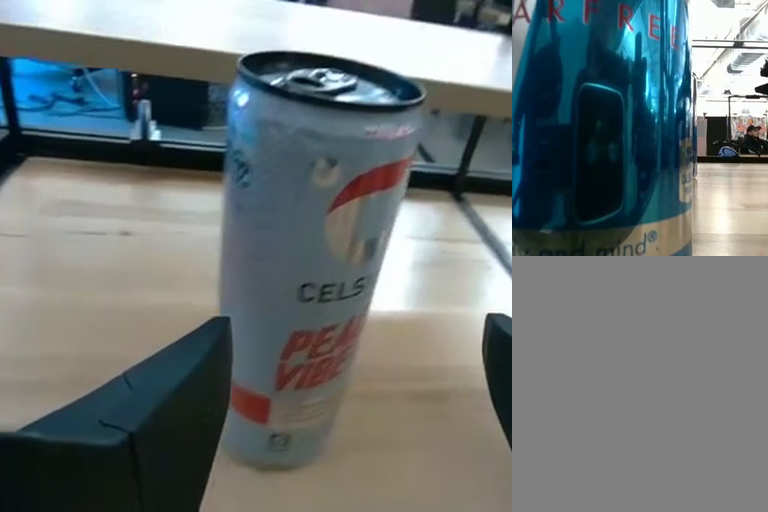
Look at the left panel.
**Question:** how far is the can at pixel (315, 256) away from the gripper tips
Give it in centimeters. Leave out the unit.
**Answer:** 3.1

